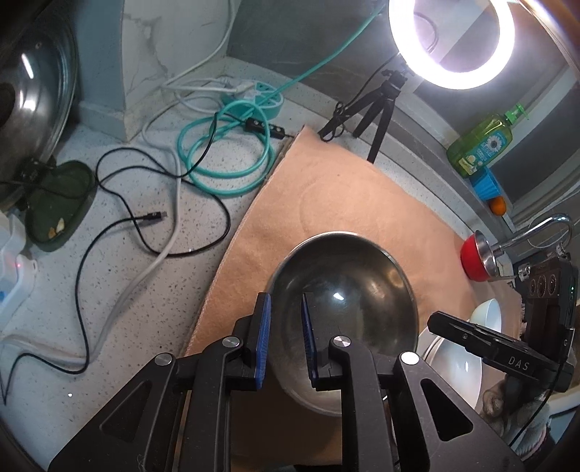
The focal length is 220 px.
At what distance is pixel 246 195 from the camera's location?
0.275 m

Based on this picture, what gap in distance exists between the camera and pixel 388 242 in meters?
0.284

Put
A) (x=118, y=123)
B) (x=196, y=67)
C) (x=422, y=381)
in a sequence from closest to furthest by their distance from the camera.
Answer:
1. (x=422, y=381)
2. (x=118, y=123)
3. (x=196, y=67)

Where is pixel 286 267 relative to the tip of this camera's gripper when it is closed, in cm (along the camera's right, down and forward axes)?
(0.1, -1.6, 2.2)

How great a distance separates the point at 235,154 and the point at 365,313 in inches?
10.45

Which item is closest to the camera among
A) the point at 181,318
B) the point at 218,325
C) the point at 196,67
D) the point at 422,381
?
the point at 422,381

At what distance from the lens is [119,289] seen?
178 millimetres

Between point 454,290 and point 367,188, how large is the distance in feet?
0.801

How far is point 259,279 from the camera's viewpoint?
205 millimetres

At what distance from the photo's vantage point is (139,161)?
241 millimetres

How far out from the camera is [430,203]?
45.0cm

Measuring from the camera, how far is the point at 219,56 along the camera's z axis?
333 mm

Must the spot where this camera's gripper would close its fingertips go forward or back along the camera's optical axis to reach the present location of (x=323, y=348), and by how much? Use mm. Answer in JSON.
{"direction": "back", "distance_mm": 53}

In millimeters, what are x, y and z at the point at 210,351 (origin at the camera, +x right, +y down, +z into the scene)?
(-27, 40, 71)

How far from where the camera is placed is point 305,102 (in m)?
0.410

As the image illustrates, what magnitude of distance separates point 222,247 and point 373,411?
0.717 ft

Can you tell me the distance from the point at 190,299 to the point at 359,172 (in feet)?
0.969

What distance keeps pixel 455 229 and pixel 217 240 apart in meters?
0.561

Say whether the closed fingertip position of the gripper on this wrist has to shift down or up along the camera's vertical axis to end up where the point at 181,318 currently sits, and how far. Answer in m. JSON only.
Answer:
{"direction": "down", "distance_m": 0.042}

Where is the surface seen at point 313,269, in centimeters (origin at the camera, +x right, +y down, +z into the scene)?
(2.2, 2.3, 17.5)

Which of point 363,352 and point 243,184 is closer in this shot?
point 363,352

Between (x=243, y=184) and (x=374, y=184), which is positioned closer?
(x=243, y=184)

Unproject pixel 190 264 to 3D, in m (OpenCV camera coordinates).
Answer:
(-0.101, 0.025, 0.218)

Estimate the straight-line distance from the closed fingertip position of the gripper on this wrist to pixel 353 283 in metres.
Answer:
0.080

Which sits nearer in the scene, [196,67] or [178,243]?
[178,243]

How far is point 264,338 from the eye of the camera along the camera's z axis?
85 millimetres

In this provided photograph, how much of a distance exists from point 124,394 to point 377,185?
0.373 meters
